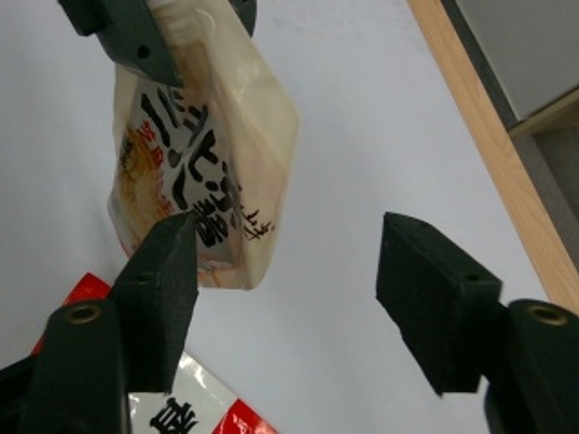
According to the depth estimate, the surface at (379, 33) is 43 centimeters from the camera.
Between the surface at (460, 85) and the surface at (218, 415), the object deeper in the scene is the surface at (460, 85).
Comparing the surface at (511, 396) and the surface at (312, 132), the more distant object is the surface at (312, 132).
